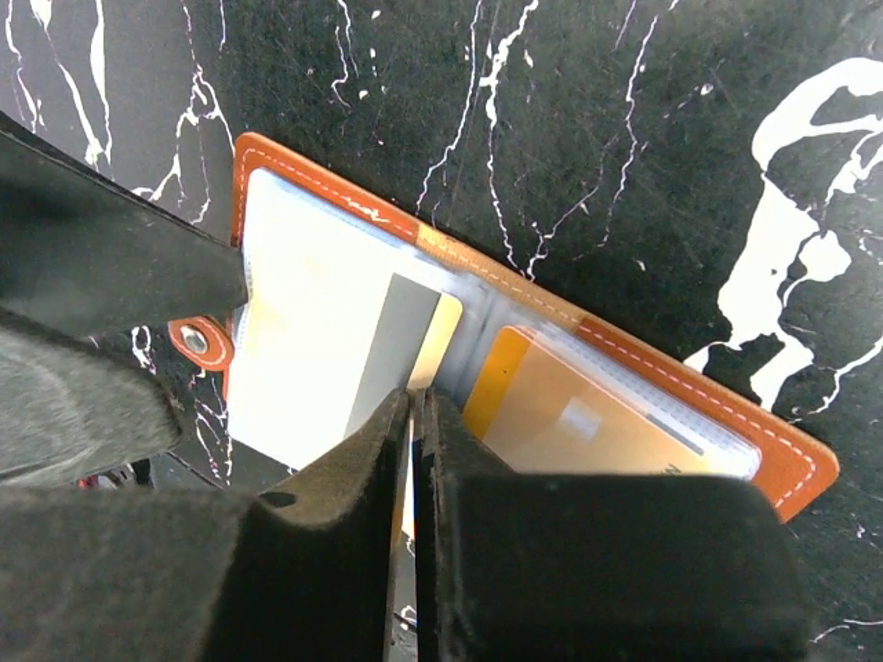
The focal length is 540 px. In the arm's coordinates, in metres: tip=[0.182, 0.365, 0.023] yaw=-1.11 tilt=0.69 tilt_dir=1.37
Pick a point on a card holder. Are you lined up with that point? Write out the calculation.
Card holder: pixel (504, 306)
Spot straight below the gripper: (413, 397)
Error right in the image ~ 0.024 m
Error up in the image ~ 0.033 m
Image right, in the arm's axes = (cos(yaw), sin(yaw)) = (cos(-1.11), sin(-1.11)) = (0.445, -0.896)
Image up, in the arm's axes = (-sin(yaw), cos(yaw)) = (0.896, 0.445)
Move = error right * image right + error up * image up = 0.024 * (0.445, -0.896) + 0.033 * (0.896, 0.445) = (0.040, -0.007) m
New position = tip + move = (0.182, 0.365) + (0.040, -0.007) = (0.222, 0.358) m
Distance to move = sqrt(0.040**2 + (-0.007)**2) = 0.041 m
Lined up (within 0.02 m)? 0.041 >= 0.02, so no
